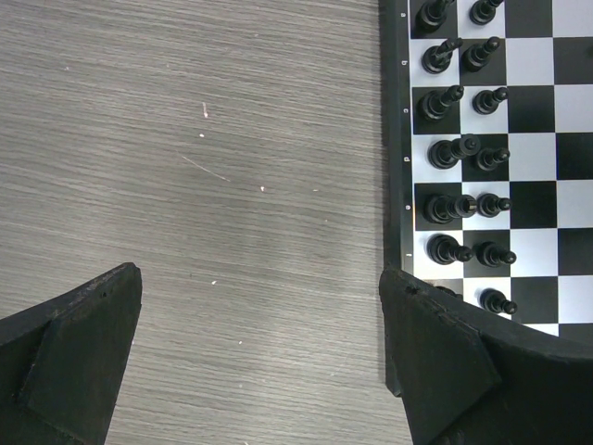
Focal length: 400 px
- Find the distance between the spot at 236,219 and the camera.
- Approx. 0.275 m.
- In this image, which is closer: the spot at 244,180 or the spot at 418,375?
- The spot at 418,375.
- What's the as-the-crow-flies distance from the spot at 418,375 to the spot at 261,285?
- Approx. 0.174 m.
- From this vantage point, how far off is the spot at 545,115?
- Approx. 0.274 m.
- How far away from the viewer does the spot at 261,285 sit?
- Approx. 0.277 m.
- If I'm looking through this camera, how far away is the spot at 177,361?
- Approx. 0.272 m.
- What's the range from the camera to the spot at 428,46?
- Approx. 0.269 m.
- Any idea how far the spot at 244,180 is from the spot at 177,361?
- Approx. 0.134 m.
